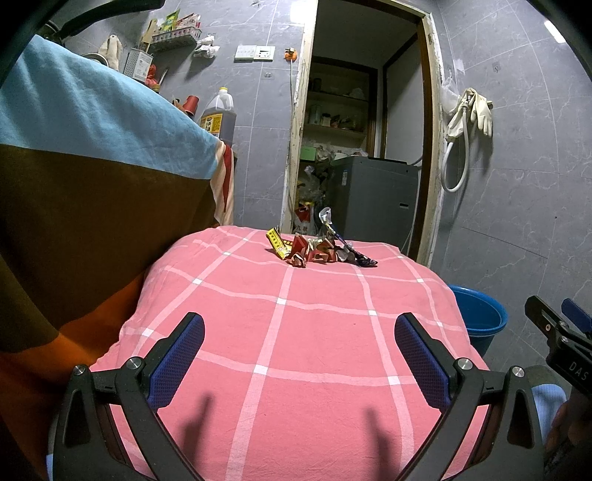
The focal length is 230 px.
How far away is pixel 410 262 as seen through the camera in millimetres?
395

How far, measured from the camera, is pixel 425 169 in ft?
3.238

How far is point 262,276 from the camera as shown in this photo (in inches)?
11.60

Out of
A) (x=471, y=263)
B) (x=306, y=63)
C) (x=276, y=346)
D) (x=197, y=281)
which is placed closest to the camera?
(x=276, y=346)

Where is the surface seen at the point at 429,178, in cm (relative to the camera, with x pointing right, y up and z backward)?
(66.5, 35.6, -95.9)

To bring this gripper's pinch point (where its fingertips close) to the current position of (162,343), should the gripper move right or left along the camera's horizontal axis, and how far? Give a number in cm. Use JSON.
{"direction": "left", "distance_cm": 5.7}

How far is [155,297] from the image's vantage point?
0.211 metres

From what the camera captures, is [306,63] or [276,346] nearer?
[276,346]

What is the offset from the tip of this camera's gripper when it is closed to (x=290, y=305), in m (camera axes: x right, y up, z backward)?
(-0.007, -0.026, -0.113)

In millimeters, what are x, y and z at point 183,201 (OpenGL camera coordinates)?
(-221, 93, -395)

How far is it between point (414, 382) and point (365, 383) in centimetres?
4.3

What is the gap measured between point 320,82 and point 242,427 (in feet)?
8.252

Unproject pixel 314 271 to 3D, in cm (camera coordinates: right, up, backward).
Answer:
(2.5, -3.2, -33.4)

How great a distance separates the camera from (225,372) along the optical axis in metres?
0.142

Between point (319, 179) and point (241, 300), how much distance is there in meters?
1.718

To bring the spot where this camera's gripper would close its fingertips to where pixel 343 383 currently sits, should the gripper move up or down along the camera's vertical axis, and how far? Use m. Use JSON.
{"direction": "down", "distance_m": 0.065}

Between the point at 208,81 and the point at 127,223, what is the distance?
2.857 feet

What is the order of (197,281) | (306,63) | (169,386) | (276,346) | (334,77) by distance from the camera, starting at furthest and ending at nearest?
1. (334,77)
2. (306,63)
3. (197,281)
4. (276,346)
5. (169,386)

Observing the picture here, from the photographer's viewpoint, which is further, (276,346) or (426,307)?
(426,307)

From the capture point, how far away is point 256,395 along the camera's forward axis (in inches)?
5.04

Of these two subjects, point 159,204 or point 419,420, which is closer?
point 419,420

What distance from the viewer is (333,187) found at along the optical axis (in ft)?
5.025

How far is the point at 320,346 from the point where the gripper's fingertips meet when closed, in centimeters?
7.8

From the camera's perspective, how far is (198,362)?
14.5cm

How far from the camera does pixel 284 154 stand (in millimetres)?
851

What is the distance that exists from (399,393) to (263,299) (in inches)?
6.65

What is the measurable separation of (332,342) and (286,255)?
214 millimetres
